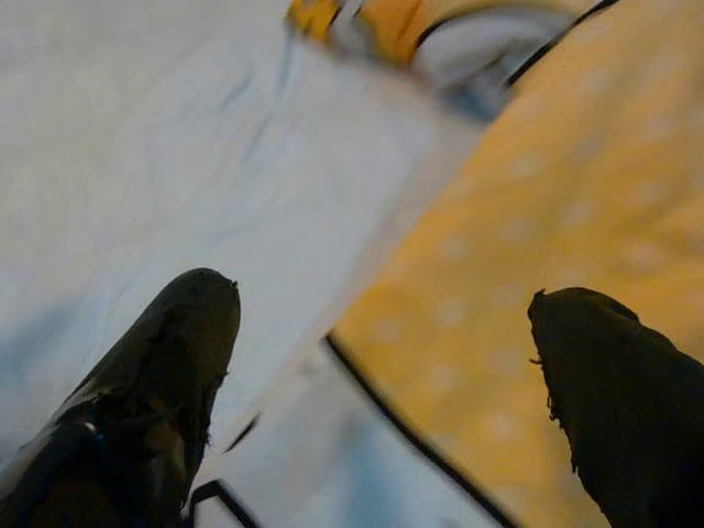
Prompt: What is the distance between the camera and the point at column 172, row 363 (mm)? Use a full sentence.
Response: The camera is separated from the point at column 172, row 363 by 68 millimeters.

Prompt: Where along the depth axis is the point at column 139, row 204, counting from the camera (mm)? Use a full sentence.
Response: The camera depth at the point at column 139, row 204 is 278 millimeters.

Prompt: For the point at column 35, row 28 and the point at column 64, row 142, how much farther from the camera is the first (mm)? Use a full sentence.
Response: The distance from the camera to the point at column 35, row 28 exceeds that to the point at column 64, row 142 by 96 millimeters.

